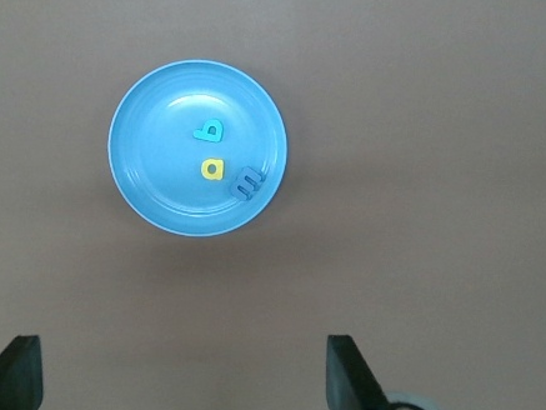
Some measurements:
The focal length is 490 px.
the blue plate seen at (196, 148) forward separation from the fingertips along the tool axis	39.4 cm
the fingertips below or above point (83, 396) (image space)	above
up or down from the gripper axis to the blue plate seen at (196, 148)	up
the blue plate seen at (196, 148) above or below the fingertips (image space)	above
